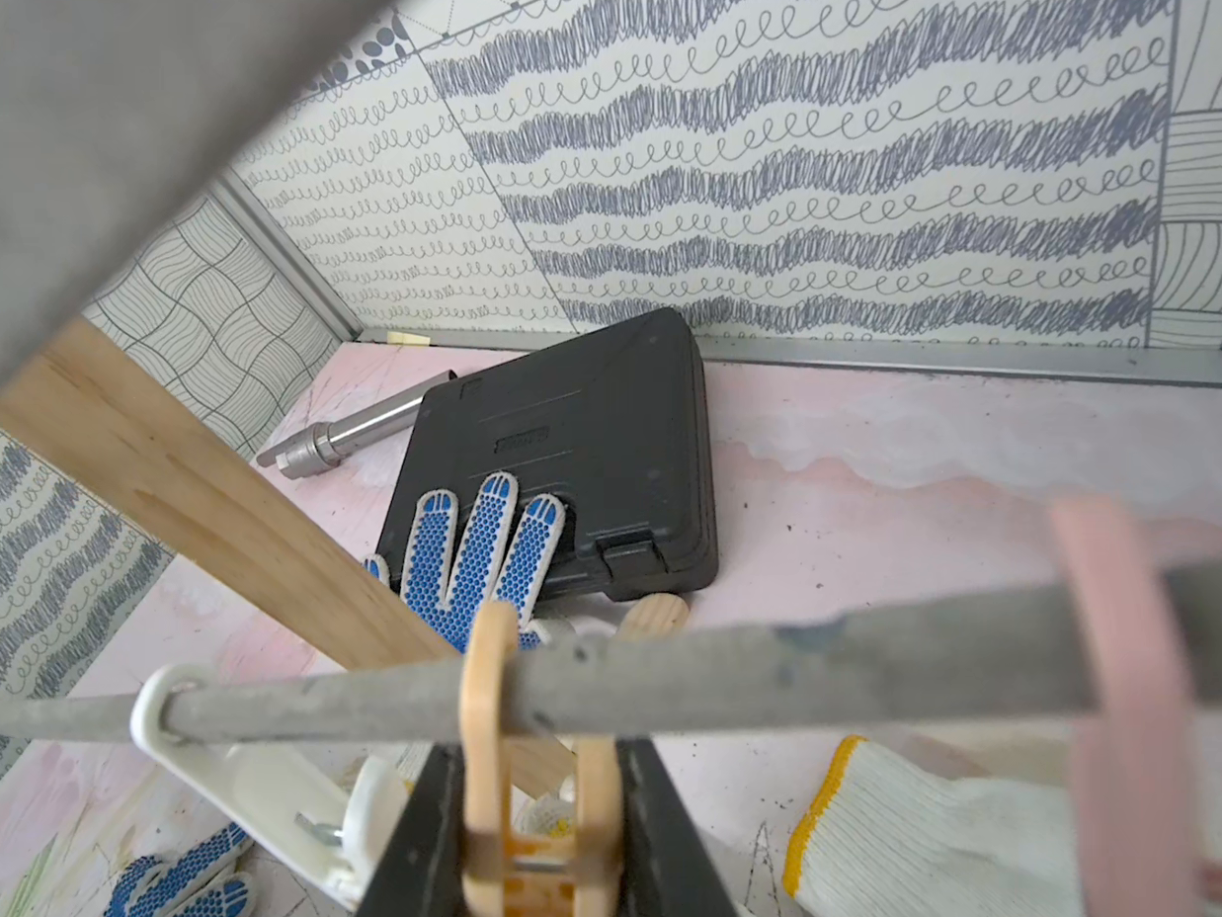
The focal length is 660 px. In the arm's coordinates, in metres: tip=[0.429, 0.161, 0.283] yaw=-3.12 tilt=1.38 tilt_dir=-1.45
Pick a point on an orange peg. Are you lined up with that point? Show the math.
Orange peg: at (478, 695)
Where the gripper would land if lowered vertically: (535, 771)
Offset right in the picture ≈ 0.008 m, ignoring height (the point only appears left of the landing spot because of the viewpoint)
Offset up in the picture ≈ -0.006 m, ignoring height (the point only appears above the landing spot because of the viewpoint)
Picture right, in the arm's axes = (cos(yaw), sin(yaw)) = (cos(-3.12), sin(-3.12)) = (-1.000, -0.022)
Picture up, in the arm's axes = (-sin(yaw), cos(yaw)) = (0.022, -1.000)
Move = offset right · picture right + offset up · picture up = 0.008 · (-1.000, -0.022) + (-0.006) · (0.022, -1.000) = (-0.008, 0.006) m
New position = tip + move = (0.429, 0.161) + (-0.008, 0.006) = (0.421, 0.167) m
Distance to move = √((-0.008)² + 0.006²) = 0.010 m
Lined up (within 0.02 m)? 0.010 < 0.02, so yes
